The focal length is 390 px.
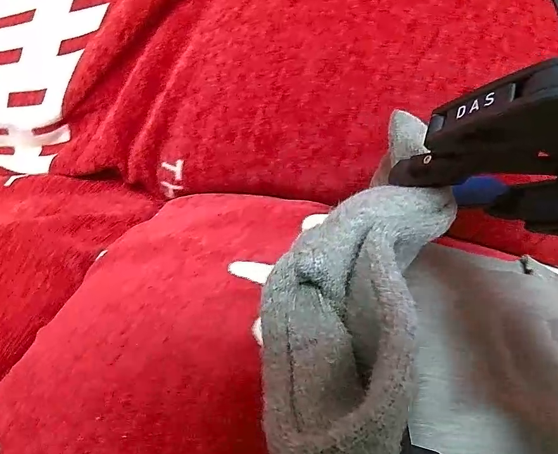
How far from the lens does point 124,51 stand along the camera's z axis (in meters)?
0.353

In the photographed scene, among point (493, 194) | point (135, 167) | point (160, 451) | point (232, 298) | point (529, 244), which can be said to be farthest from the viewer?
point (135, 167)

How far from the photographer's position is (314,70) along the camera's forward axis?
0.311 meters

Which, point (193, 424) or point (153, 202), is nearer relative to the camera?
point (193, 424)

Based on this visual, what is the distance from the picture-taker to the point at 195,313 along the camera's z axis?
242mm

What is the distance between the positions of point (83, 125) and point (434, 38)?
360mm

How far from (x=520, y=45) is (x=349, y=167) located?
18.5cm

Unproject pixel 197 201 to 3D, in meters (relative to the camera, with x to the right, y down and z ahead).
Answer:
(-0.083, -0.027, 0.395)

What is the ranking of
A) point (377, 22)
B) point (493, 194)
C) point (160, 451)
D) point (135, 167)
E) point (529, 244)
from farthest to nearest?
point (135, 167)
point (529, 244)
point (377, 22)
point (493, 194)
point (160, 451)

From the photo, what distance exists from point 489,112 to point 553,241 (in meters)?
0.287

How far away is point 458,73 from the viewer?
278 mm

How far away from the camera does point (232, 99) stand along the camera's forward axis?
34.3 centimetres

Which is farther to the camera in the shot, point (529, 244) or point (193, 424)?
point (529, 244)

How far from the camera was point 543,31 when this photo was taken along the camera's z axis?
24.8 centimetres

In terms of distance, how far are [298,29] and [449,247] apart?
0.785ft

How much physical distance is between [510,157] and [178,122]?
320mm

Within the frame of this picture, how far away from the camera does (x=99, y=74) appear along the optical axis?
359mm

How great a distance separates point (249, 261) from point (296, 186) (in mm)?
105

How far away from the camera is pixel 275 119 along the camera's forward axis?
33.8 centimetres

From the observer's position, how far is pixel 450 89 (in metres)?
0.283

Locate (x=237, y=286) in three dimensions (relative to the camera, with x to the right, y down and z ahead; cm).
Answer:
(-2.9, 4.0, 26.7)

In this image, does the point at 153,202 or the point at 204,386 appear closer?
the point at 204,386

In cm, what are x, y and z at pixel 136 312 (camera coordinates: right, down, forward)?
(-9.7, 5.1, 24.5)
